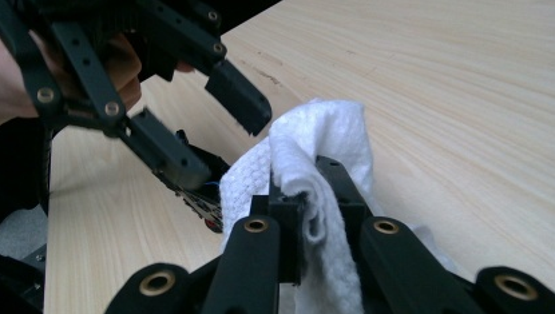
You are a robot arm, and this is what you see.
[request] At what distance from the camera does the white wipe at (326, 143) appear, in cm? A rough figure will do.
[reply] around 11 centimeters
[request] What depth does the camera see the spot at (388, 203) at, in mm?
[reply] around 182 millimeters
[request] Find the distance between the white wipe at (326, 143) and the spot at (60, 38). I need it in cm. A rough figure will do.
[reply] around 12 centimeters
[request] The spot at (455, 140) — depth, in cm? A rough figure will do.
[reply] around 20 centimeters
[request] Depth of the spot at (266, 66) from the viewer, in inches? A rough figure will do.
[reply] around 14 inches
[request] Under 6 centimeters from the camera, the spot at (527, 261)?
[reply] no
